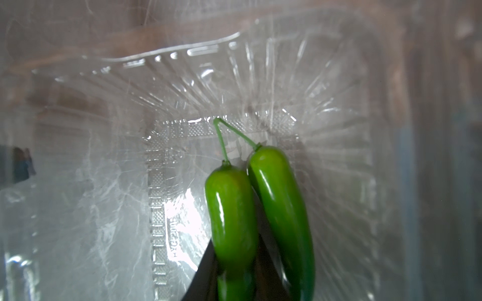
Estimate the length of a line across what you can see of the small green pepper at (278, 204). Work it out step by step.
Physical span ~ 1.9 cm
Edge pixels: (265, 210), (301, 195)
Span in pixels = sqrt((301 - 265)**2 + (210 - 195)**2) = 39 px
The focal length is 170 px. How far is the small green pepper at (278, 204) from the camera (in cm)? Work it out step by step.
Distance = focal length * physical span / span in pixels = 170 * 1.9 / 39 = 8.3 cm
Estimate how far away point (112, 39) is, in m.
0.120
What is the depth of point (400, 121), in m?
0.089
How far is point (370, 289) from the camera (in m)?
0.090
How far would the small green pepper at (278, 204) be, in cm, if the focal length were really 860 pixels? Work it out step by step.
Distance = focal length * physical span / span in pixels = 860 * 1.9 / 39 = 41.9 cm
